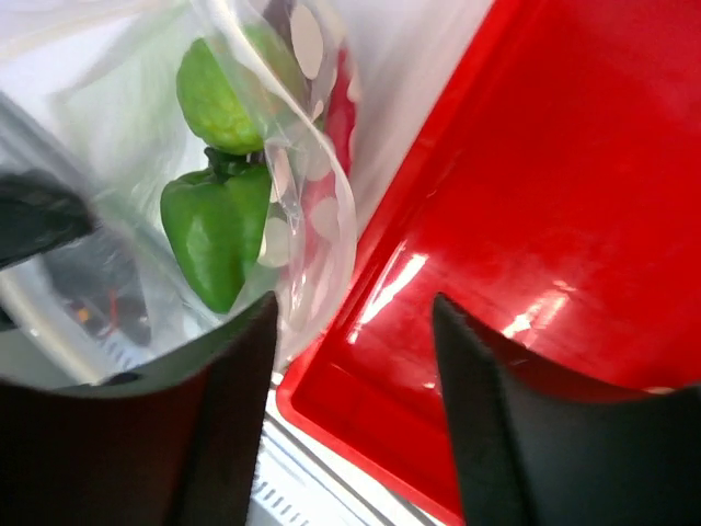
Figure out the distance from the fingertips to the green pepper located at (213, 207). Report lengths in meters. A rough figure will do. ~0.13 meters
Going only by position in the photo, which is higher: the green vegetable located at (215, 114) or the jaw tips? the green vegetable located at (215, 114)
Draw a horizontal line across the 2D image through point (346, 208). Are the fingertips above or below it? below
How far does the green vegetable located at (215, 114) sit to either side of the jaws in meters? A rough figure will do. 0.08 meters to the left
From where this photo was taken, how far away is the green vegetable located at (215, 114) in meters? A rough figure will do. ~0.24 meters
